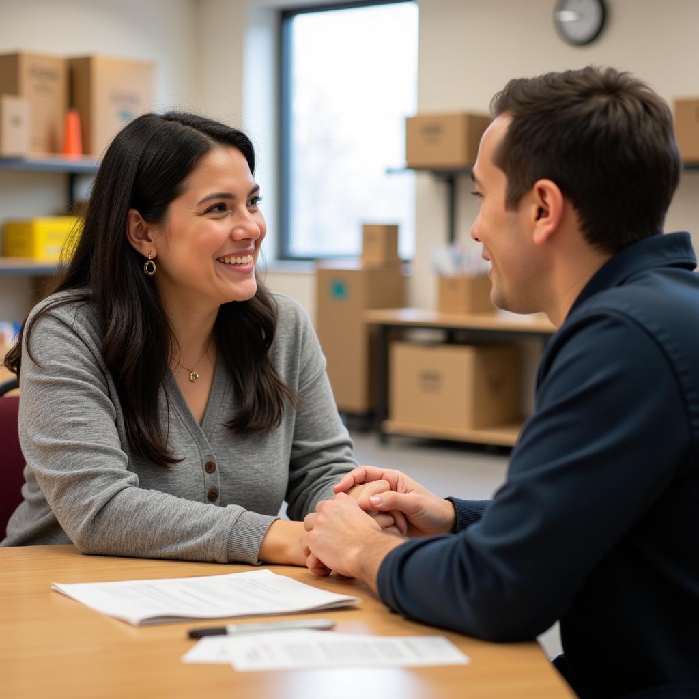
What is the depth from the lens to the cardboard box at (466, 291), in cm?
550.0
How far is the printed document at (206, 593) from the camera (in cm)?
125.7
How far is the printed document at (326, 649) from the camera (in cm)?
107.0
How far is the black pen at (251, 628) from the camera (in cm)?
113.4
